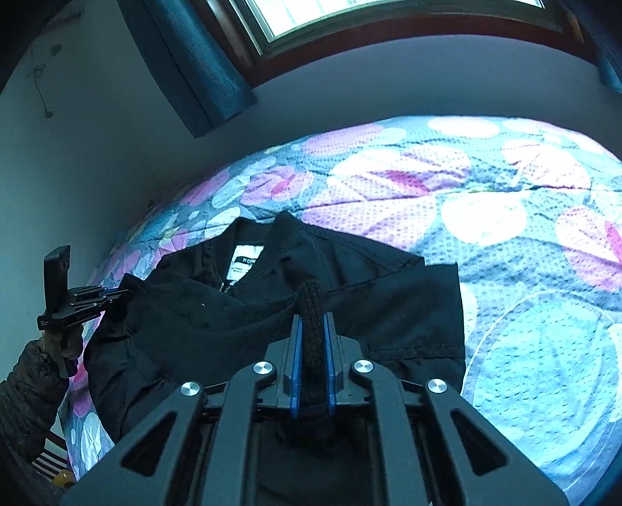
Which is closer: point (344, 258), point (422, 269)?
Point (422, 269).

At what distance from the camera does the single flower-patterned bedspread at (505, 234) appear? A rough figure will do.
17 cm.

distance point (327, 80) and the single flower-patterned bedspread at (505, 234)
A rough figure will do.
63 cm.

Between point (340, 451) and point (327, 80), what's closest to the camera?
Point (340, 451).

